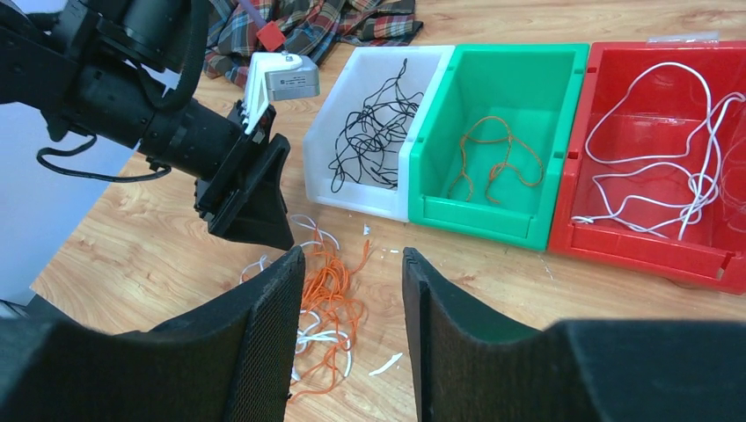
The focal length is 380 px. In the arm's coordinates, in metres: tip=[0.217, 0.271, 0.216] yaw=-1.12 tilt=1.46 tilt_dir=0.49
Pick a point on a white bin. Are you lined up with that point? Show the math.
White bin: at (374, 63)
Spot straight below the gripper: (447, 363)
Gap right in the image ≈ -0.034 m
Gap up in the image ≈ 0.311 m
Image right, in the arm's axes = (cos(yaw), sin(yaw)) = (cos(-1.12), sin(-1.12)) = (0.436, -0.900)
Image up, in the arm's axes = (-sin(yaw), cos(yaw)) = (0.900, 0.436)
Move = gap right * image right + gap up * image up = -0.034 * (0.436, -0.900) + 0.311 * (0.900, 0.436) = (0.265, 0.166) m
Target = tip + move = (0.217, 0.271) + (0.265, 0.166) = (0.482, 0.437) m
Distance to move = sqrt(0.265^2 + 0.166^2) = 0.313 m
Lined up (within 0.02 m)? 0.313 >= 0.02, so no
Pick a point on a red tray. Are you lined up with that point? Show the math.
Red tray: at (659, 114)
Spot straight below the gripper: (447, 363)
Gap right in the image ≈ 0.222 m
Gap up in the image ≈ 0.196 m
Image right, in the arm's axes = (cos(yaw), sin(yaw)) = (cos(-1.12), sin(-1.12)) = (0.436, -0.900)
Image up, in the arm's axes = (-sin(yaw), cos(yaw)) = (0.900, 0.436)
Move = gap right * image right + gap up * image up = 0.222 * (0.436, -0.900) + 0.196 * (0.900, 0.436) = (0.273, -0.114) m
Target = tip + move = (0.217, 0.271) + (0.273, -0.114) = (0.490, 0.157) m
Distance to move = sqrt(0.273^2 + (-0.114)^2) = 0.296 m
Lined up (within 0.02 m)? 0.296 >= 0.02, so no
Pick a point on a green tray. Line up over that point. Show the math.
Green tray: at (508, 81)
Spot straight below the gripper: (447, 363)
Gap right in the image ≈ 0.101 m
Gap up in the image ≈ 0.252 m
Image right, in the arm's axes = (cos(yaw), sin(yaw)) = (cos(-1.12), sin(-1.12)) = (0.436, -0.900)
Image up, in the arm's axes = (-sin(yaw), cos(yaw)) = (0.900, 0.436)
Move = gap right * image right + gap up * image up = 0.101 * (0.436, -0.900) + 0.252 * (0.900, 0.436) = (0.271, 0.019) m
Target = tip + move = (0.217, 0.271) + (0.271, 0.019) = (0.488, 0.290) m
Distance to move = sqrt(0.271^2 + 0.019^2) = 0.272 m
Lined up before the move (within 0.02 m)? 0.272 >= 0.02, so no
